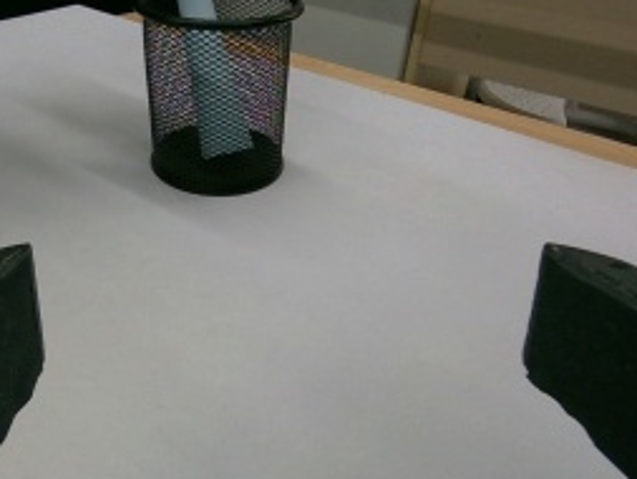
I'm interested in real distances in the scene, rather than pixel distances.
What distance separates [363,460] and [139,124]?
0.28m

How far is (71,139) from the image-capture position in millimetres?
343

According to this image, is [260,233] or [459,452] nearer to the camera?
[459,452]

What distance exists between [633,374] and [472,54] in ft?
4.93

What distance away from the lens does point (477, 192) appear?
1.138 feet

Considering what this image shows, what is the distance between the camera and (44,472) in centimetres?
16.2

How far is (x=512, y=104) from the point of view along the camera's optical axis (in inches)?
74.81

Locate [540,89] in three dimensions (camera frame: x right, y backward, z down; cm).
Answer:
(53.1, -142.0, -36.6)

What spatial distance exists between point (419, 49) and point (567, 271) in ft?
5.03

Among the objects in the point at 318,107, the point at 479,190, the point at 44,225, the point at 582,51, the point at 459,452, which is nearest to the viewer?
the point at 459,452

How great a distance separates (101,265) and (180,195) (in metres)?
0.07

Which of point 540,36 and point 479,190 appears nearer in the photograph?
point 479,190

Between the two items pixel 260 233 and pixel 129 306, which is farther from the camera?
pixel 260 233

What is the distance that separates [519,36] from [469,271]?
4.171 ft

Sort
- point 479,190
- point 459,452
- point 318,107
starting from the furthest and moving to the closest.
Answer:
point 318,107 > point 479,190 > point 459,452

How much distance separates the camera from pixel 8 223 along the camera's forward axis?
262mm

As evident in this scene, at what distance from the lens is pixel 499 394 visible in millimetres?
218

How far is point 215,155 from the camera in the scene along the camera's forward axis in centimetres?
29.6

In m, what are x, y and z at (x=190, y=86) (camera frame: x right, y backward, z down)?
(-0.065, -0.270, -0.077)

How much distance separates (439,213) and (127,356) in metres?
0.19

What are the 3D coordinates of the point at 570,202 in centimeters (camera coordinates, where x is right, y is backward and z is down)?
(14.6, -34.8, -2.2)

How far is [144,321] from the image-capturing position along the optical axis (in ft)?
0.73

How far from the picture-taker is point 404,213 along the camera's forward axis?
317 mm
